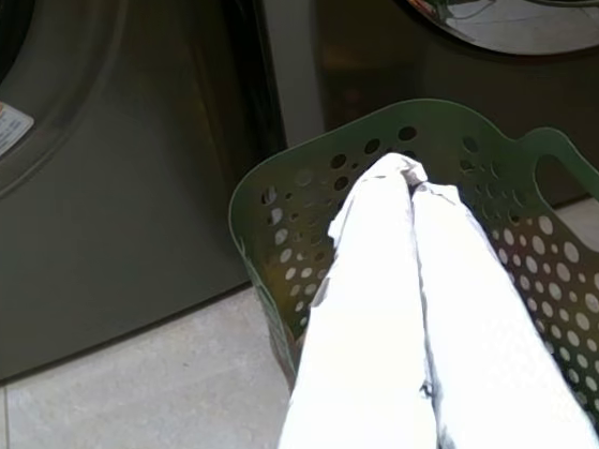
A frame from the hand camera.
Operator: Say the depth of point x=96, y=429.
Robot: About 817mm.
Operator: From where this photo was taken, how far away is point x=313, y=169?
Robot: About 673mm.
Operator: How far is point x=38, y=83 from where the picture was taken?
Robot: About 621mm.
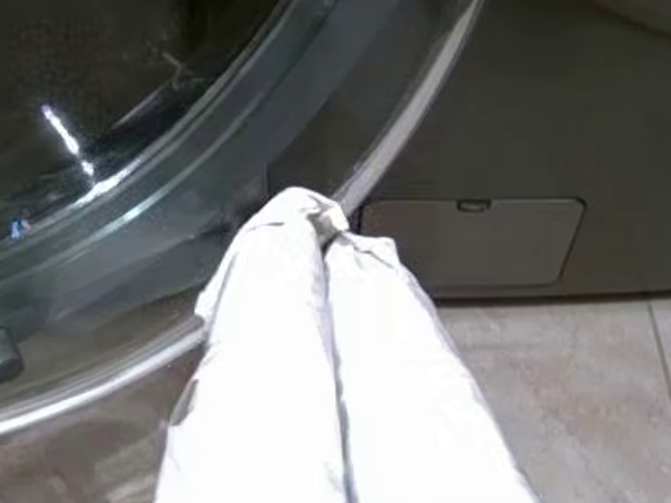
Operator: Say the depth of point x=72, y=449.
Robot: About 806mm.
Operator: From where this photo was taken, how far away is point x=133, y=467?
Robot: About 800mm.
Operator: How far is point x=522, y=384 from where the picture was taken?
Robot: About 859mm.
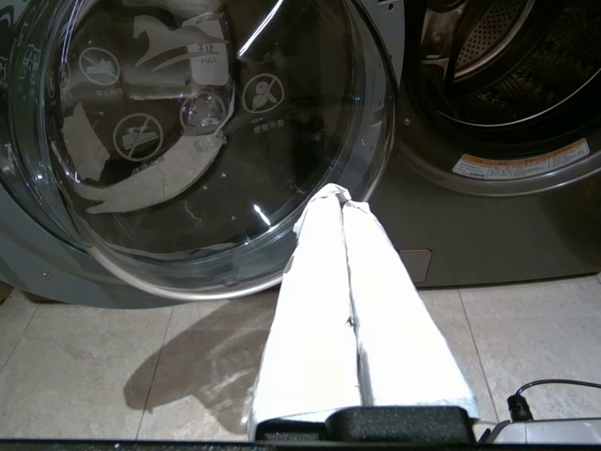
Operator: Say the depth of point x=14, y=337.
Robot: About 896mm.
Operator: From where this photo was taken, how far away is point x=585, y=375?
Robot: About 767mm.
Operator: How far is point x=512, y=200 from where the picture was taken?
Robot: About 743mm.
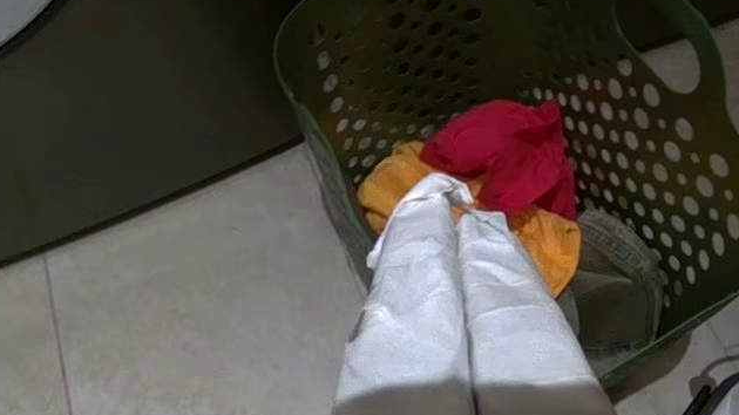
Operator: Say the depth of point x=277, y=213.
Robot: About 880mm.
Operator: From where this photo was taken, how far away is point x=562, y=271?
Robot: About 690mm.
Operator: How far is point x=625, y=265 from where the picture was taken?
Robot: About 677mm.
